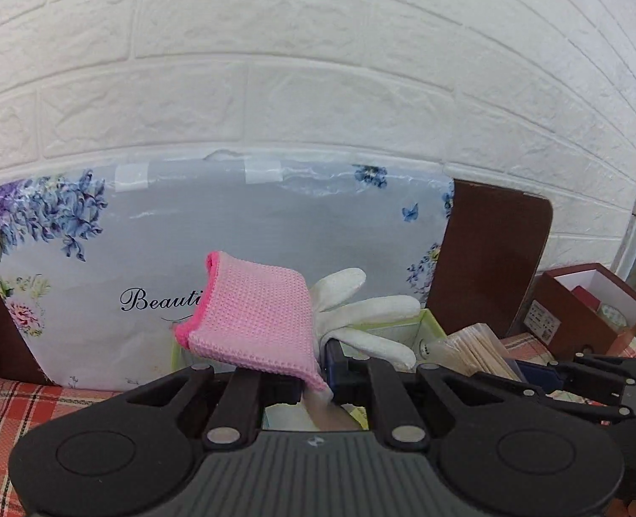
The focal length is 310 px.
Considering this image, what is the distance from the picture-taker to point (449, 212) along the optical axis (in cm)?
29.8

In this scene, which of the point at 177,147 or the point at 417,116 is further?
the point at 417,116

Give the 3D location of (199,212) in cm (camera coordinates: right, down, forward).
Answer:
(-9.4, -3.7, 23.5)

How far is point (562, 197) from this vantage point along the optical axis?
374 mm

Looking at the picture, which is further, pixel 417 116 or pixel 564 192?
pixel 564 192

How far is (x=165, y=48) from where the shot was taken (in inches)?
7.23

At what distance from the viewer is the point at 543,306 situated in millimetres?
422

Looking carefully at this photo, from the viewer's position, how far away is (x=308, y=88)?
232 millimetres

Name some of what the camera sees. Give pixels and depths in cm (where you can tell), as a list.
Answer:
- stick bag (480, 354): 18.6 cm
- pink knitted cuff (252, 320)
- brown carton (589, 311)

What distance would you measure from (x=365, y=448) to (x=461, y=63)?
33.1 centimetres

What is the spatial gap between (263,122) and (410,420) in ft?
0.78

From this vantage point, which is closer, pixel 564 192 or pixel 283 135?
pixel 283 135

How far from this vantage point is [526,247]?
0.36 m

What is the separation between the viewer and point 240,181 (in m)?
0.23

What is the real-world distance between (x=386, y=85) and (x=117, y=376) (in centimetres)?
41.7

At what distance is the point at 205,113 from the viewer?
8.69 inches

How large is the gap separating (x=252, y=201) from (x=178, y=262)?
83 millimetres

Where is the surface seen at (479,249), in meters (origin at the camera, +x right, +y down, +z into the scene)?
(0.192, -0.011, 0.337)
